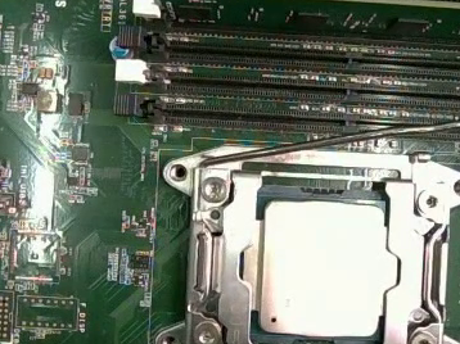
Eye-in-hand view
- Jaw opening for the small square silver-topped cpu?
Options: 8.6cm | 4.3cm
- 4.3cm
